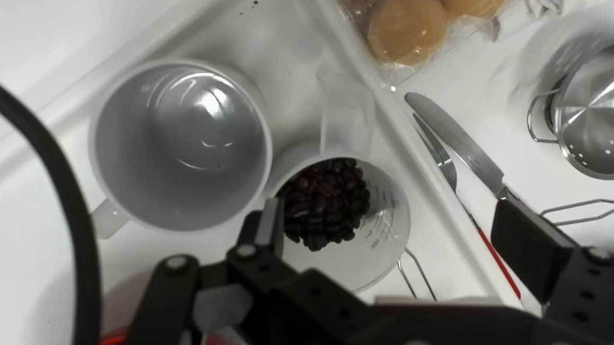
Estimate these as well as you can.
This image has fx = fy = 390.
Need depth of the spot at pixel (501,50) from the camera. 275 millimetres
What depth would a depth sensor at the camera report for the spot at pixel (597,102)? 272 millimetres
Compared with the spot at pixel (184,8), is the spot at pixel (125,291) farther from the camera? (Y/N) Y
